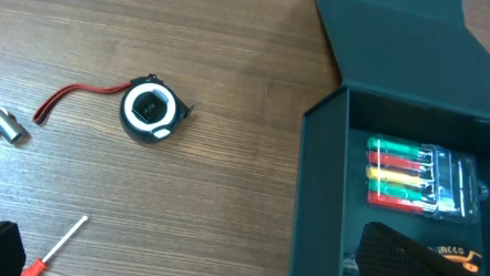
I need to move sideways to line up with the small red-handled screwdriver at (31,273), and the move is 5.1 inches to the left.
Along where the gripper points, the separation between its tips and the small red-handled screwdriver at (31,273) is 5.1 inches.
